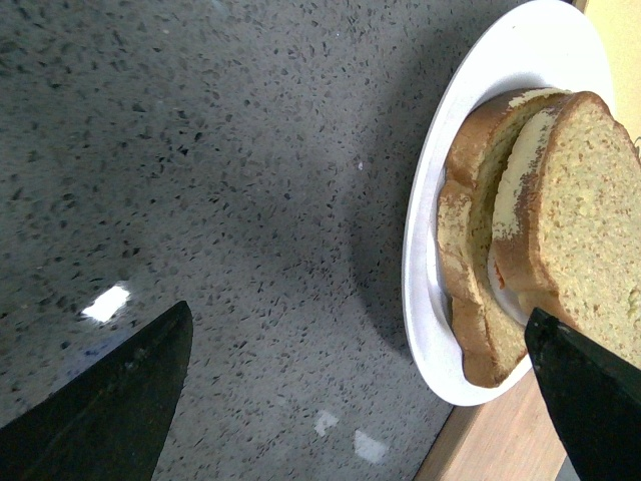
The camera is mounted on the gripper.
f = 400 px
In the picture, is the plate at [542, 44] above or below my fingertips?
above
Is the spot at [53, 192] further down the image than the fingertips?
no
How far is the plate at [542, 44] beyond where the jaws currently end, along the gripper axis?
4.8 inches
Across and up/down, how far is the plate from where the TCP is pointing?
3.6 inches to the right, then 2.2 inches up
